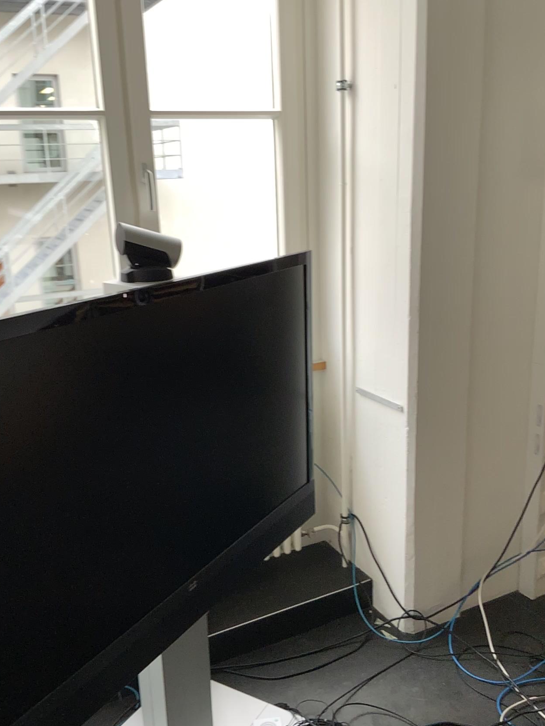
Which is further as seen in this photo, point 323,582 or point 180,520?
point 323,582

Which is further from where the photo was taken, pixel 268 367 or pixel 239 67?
pixel 239 67

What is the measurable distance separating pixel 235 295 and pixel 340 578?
55.3 inches

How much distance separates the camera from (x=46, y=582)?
4.19 ft

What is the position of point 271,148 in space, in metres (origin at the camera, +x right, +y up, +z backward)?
(0.00, 0.89, -2.90)

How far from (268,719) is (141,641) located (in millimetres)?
779

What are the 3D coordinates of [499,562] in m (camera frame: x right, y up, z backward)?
(0.86, -0.75, -2.64)

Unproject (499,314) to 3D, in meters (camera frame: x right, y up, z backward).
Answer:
(0.78, 0.17, -2.42)

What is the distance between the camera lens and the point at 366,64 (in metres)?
2.23

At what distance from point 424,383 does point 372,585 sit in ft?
2.87

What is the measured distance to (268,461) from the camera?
77.3 inches

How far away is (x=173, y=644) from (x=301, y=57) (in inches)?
76.7

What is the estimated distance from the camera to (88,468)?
134 centimetres

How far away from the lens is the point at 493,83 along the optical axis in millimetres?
2196

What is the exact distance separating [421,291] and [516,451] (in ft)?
2.61

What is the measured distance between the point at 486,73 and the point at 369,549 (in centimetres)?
172

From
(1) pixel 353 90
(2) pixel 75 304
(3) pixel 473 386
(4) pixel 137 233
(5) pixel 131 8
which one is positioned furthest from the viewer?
(3) pixel 473 386

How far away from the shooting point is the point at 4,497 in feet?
3.85

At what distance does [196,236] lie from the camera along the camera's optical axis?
3.05 m

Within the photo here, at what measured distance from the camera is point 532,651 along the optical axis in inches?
94.9

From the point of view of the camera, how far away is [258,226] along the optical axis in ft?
10.1

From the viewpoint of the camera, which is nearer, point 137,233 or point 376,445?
point 137,233

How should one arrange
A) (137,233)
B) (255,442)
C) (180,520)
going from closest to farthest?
1. (137,233)
2. (180,520)
3. (255,442)
